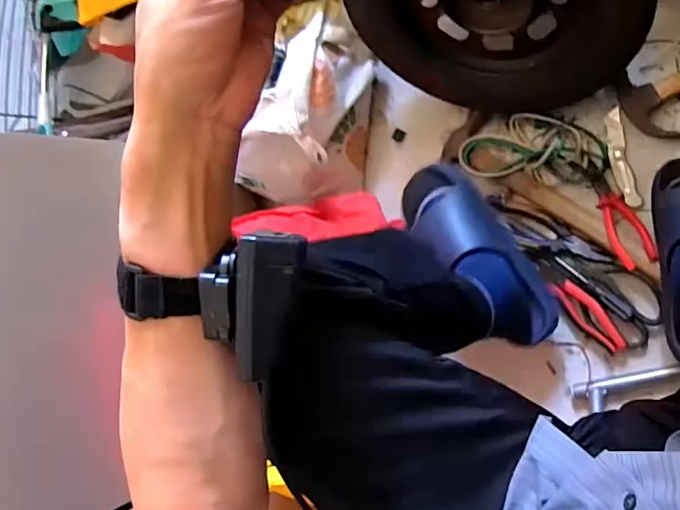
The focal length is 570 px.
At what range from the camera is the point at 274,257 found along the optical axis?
257mm

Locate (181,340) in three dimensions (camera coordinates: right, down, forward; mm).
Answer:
(-80, 39, 270)

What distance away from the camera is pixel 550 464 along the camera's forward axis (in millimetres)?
359

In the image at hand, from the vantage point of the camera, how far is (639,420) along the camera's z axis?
1.305ft

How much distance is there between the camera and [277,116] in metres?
0.763

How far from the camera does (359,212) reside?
2.714 ft

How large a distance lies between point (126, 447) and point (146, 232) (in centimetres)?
12.1

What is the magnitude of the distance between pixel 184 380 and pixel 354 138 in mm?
667

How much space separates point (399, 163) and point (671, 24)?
1.527ft

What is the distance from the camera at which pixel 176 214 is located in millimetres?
264

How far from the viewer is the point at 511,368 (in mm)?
795

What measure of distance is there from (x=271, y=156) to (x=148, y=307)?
0.599 m

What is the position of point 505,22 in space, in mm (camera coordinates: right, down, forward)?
(185, -289, 638)

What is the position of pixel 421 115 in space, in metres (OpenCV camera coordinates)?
(0.120, -0.219, 0.869)

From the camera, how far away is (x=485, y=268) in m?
0.647

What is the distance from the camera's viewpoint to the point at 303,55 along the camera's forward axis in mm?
770
